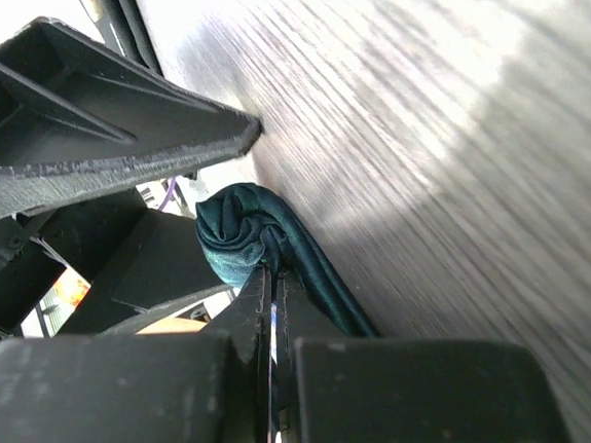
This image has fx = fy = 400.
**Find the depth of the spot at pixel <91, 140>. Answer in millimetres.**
Its depth is about 119 millimetres.

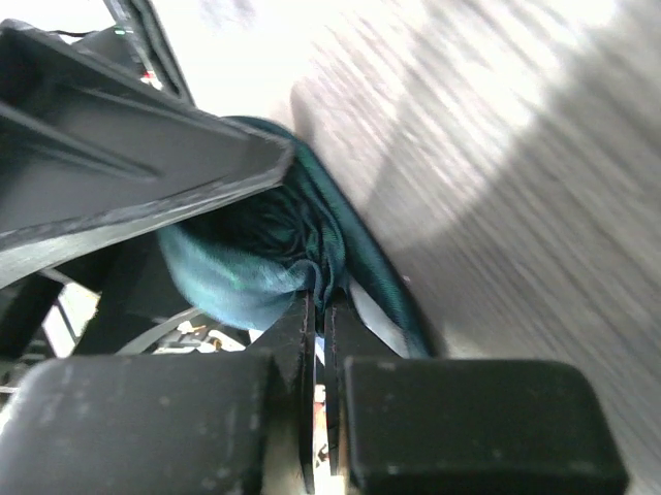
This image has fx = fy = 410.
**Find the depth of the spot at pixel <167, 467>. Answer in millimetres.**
Its depth is about 29 millimetres.

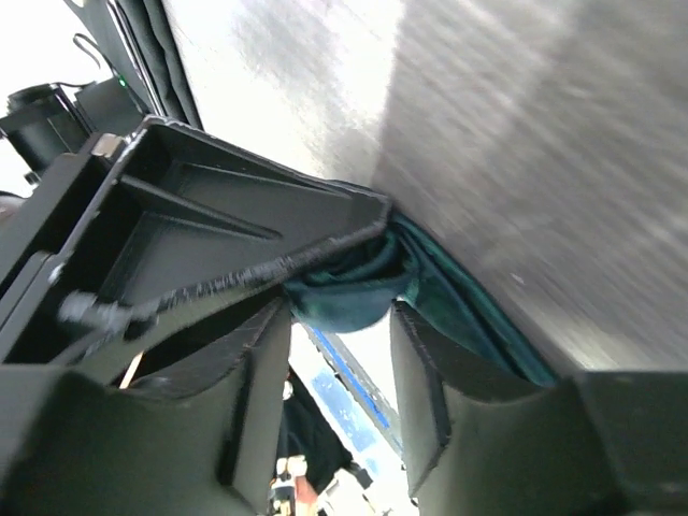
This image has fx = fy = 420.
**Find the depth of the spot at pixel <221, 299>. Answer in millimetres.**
Its depth is about 123 millimetres.

